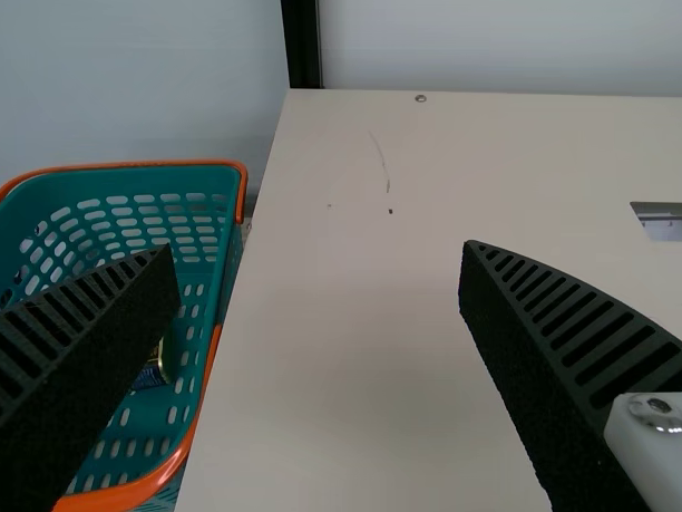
### depth from camera for the can seen at (155, 370)
Report lengths in centimetres. Answer in a sentence.
Its depth is about 51.1 centimeters.

### How far away does pixel (89, 84) sit from the point where this was shot? Report lengths in centimetres. Tell me briefly.
59.8 centimeters, roughly.

### Distance from the can seen at (155, 370) to pixel (597, 52)? Report lengths in centimetres. Answer in a sentence.
The distance is about 66.9 centimeters.

### which is deeper pixel (559, 324) or pixel (164, 431)
Answer in a sentence.
Pixel (164, 431) is the farther one.

### Which of pixel (406, 386) and pixel (541, 144) is at the front, depth-wise? Answer in a sentence.
Pixel (406, 386) is the nearer one.

### Depth-wise, which is further back, pixel (597, 52) or pixel (294, 489)? Answer in a sentence.
Pixel (597, 52) is the more distant one.

